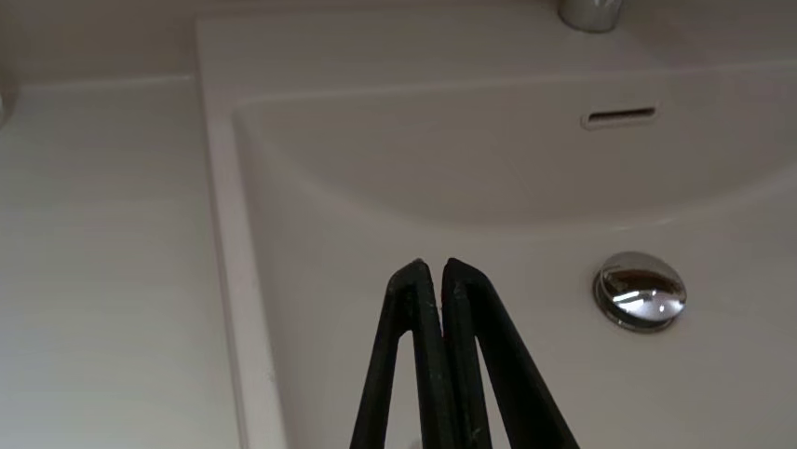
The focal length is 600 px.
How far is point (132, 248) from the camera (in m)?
0.375
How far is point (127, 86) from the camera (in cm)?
47.5
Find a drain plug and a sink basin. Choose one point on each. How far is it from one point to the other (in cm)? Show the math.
Drain plug: at (640, 293), depth: about 45.5 cm
Sink basin: at (773, 163), depth: about 50.8 cm
Gap across the image: about 18.0 cm
Depth gap = 50.8 - 45.5 = 5.3 cm
Total distance = sqrt(gap across the image^2 + depth gap^2) = sqrt(18.0^2 + 5.3^2) = 18.8 cm
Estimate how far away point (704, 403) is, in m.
0.411
